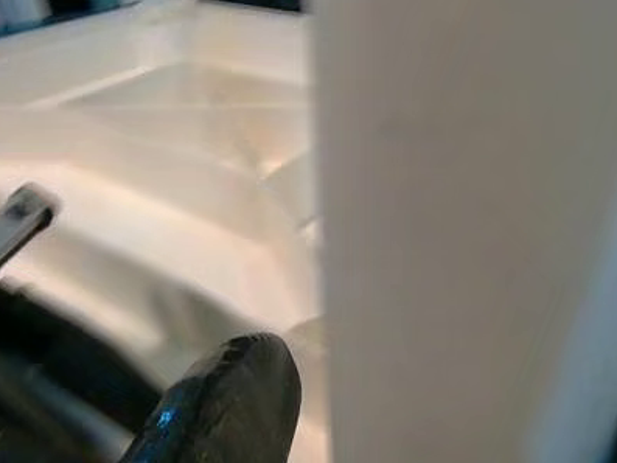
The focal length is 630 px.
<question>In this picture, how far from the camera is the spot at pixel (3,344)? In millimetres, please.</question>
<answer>171</answer>
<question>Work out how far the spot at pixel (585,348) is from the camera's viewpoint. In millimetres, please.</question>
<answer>63</answer>
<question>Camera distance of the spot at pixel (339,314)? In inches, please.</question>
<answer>2.7</answer>
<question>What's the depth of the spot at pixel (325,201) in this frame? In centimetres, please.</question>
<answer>6.5</answer>
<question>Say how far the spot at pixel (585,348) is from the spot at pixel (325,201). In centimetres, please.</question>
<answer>3.2</answer>
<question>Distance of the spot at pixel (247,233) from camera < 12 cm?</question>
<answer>Nope</answer>
